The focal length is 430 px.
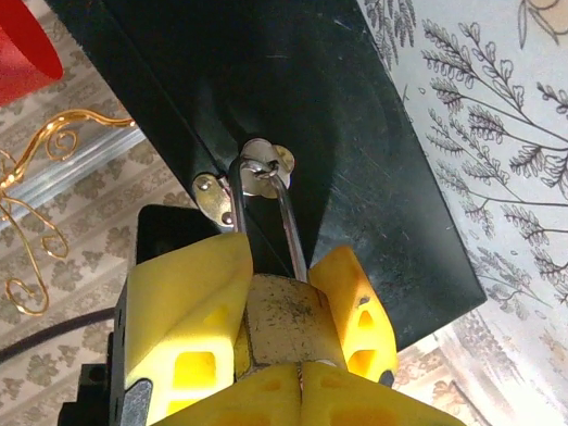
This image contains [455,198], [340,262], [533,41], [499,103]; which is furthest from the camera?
[455,198]

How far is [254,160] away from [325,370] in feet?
0.253

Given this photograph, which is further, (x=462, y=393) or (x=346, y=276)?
(x=462, y=393)

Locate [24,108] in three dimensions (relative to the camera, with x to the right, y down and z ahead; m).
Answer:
(-0.409, -0.165, 0.675)

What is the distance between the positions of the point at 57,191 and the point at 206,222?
814 mm

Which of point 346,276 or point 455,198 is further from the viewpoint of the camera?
point 455,198

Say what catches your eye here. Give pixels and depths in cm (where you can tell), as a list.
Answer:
- silvery shackle (290,233)
- dark painted box (272,58): 13.6 cm
- padlock (287,324): 10.1 cm

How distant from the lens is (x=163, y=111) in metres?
0.136

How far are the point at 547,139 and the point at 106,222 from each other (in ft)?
2.927

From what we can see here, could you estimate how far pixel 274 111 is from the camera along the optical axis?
0.474 ft

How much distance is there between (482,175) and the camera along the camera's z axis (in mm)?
126

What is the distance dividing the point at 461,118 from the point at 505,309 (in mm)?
103

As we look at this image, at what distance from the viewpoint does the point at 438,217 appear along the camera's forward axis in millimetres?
180

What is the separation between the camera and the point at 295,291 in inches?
4.35

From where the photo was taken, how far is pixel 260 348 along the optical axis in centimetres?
9.5

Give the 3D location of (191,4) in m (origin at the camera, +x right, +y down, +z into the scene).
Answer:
(-0.027, -0.061, 0.125)

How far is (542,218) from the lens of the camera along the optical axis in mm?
105

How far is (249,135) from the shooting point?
0.146 m
